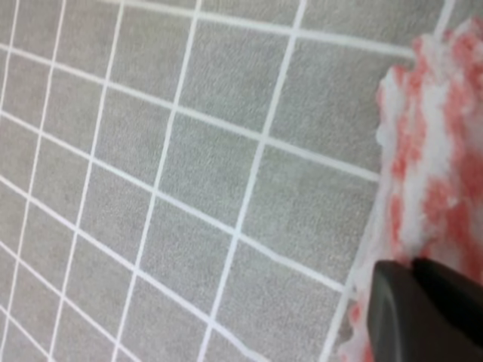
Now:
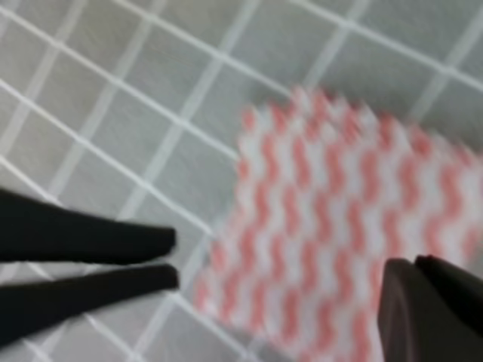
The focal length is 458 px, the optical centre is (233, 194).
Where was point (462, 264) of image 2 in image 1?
out of view
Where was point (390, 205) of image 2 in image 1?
out of view
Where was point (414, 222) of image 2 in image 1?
out of view
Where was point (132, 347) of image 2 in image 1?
out of view
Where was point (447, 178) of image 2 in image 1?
out of view
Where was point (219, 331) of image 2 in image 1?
out of view
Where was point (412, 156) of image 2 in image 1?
out of view
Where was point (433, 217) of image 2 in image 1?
out of view
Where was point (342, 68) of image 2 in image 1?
out of view
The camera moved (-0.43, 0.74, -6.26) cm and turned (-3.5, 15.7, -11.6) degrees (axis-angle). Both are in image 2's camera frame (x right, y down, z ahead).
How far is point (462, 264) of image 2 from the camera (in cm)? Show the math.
Same point in image 1: out of view, so can't triangulate
Depth by eye ≈ 17.8 cm
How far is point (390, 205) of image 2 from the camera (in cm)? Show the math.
Same point in image 1: out of view, so can't triangulate
Depth by eye ≈ 18.8 cm
